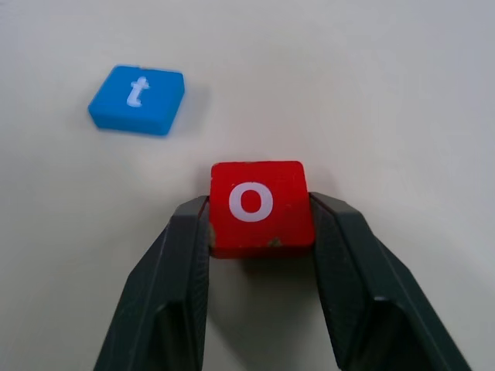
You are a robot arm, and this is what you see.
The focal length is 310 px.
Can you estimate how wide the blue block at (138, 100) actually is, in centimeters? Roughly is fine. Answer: about 3 centimeters
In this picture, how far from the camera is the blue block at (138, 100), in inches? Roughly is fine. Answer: about 5 inches
